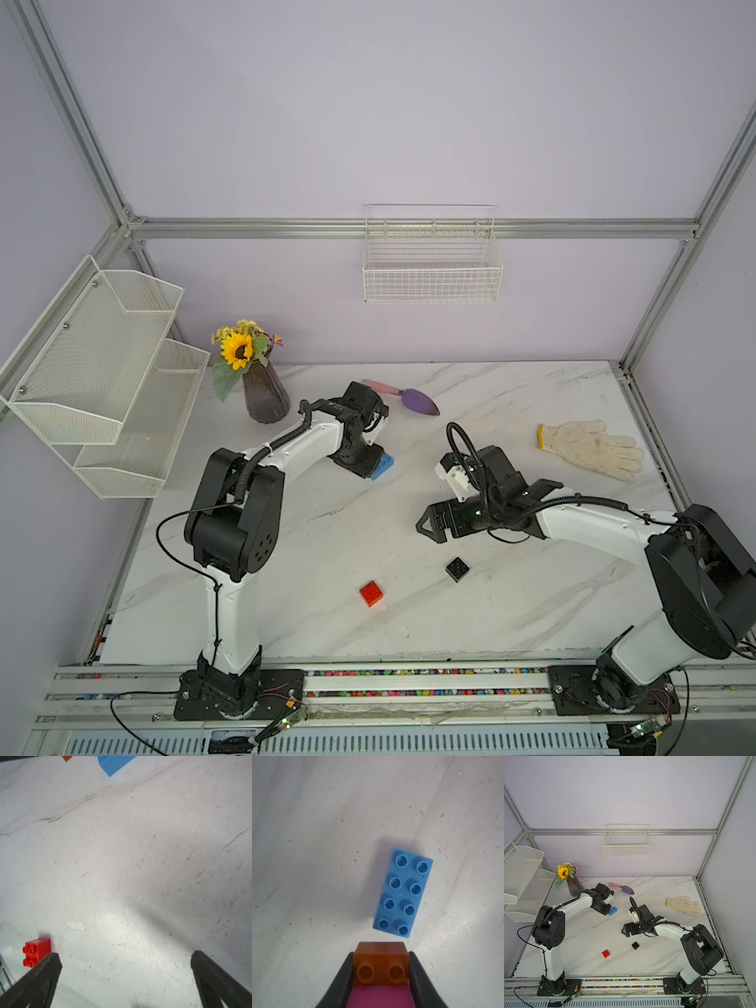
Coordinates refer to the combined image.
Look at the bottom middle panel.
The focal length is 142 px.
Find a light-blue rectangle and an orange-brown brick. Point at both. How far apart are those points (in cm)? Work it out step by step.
Light-blue rectangle: at (403, 892), depth ≈ 11.1 cm
Orange-brown brick: at (380, 963), depth ≈ 7.8 cm
Offset across the image ≈ 3.8 cm
Depth offset = 11.1 - 7.8 = 3.3 cm
Straight-line distance = sqrt(offset across the image^2 + depth offset^2) = sqrt(3.8^2 + 3.3^2) = 5.0 cm
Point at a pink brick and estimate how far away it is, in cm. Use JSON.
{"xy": [380, 996], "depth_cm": 7.1}
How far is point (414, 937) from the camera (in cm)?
13.7
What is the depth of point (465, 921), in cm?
13.4
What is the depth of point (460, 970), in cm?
14.1
